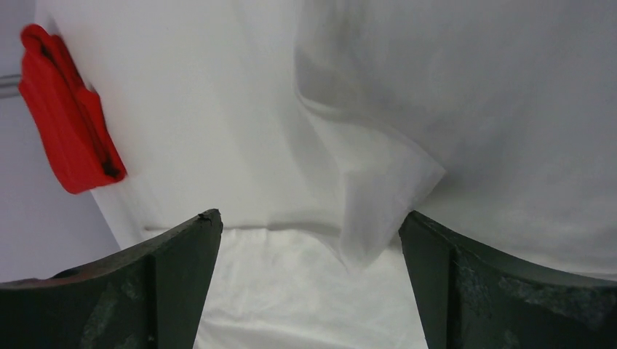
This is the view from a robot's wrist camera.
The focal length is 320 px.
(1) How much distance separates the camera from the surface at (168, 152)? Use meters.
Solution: around 0.315 m
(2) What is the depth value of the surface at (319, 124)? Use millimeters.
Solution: around 173 mm
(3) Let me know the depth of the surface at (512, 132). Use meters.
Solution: around 0.118 m
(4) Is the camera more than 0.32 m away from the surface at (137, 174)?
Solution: yep
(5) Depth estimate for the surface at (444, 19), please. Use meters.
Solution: around 0.119 m
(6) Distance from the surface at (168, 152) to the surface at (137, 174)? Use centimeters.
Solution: around 11.7 cm
